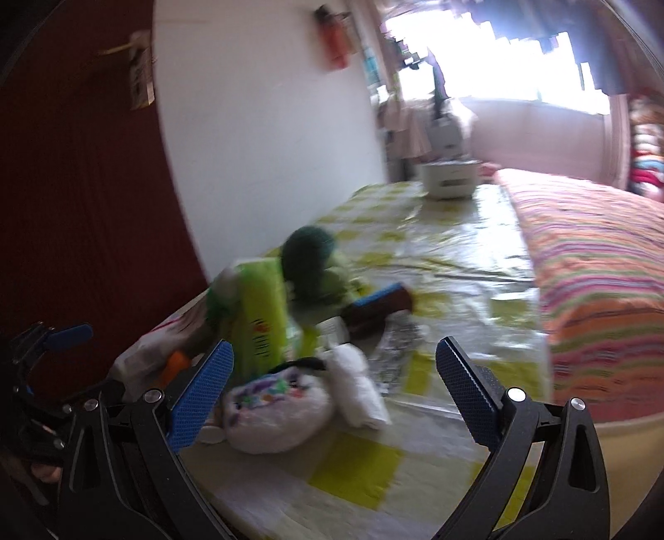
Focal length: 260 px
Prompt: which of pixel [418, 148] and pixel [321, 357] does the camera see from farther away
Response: Pixel [418, 148] is further away.

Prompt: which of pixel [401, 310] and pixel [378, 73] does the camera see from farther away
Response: Pixel [378, 73] is further away.

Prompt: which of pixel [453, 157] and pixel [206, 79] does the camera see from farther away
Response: Pixel [453, 157] is further away.

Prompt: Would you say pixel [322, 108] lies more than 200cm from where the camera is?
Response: Nope

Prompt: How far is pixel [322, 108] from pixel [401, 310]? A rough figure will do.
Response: Roughly 112cm in a straight line.

